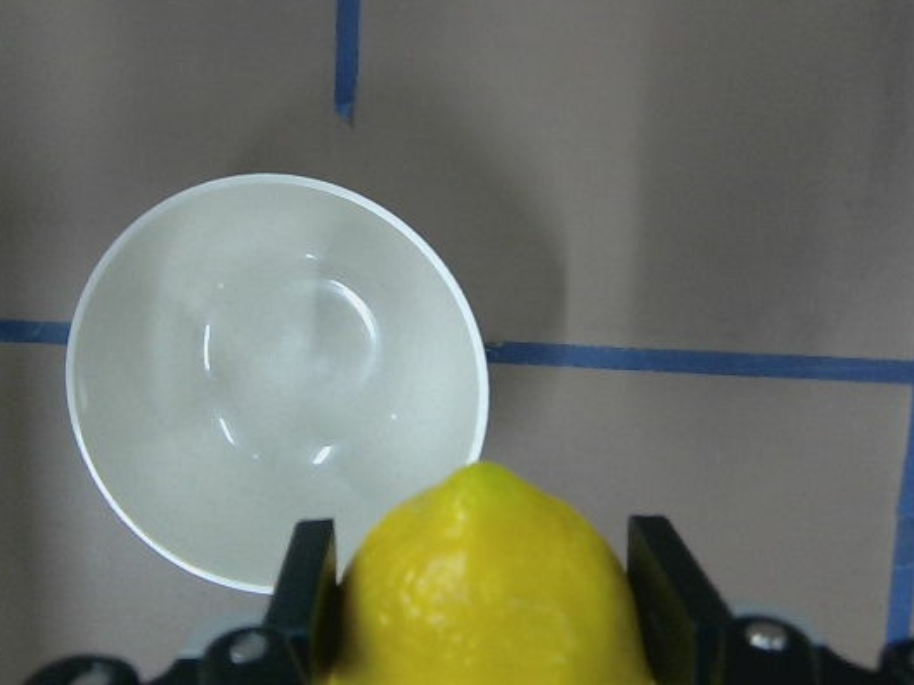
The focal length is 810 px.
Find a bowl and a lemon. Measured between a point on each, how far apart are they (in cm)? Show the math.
Bowl: pixel (276, 360), depth ≈ 35.2 cm
Lemon: pixel (483, 582), depth ≈ 13.4 cm
Offset across the image ≈ 7.5 cm
Depth offset = 35.2 - 13.4 = 21.8 cm
Distance = √(offset across the image² + depth offset²) = √(7.5² + 21.8²) = 23.1 cm
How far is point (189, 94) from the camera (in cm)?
34.4
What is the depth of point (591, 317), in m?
0.34
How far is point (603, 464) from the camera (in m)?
0.35
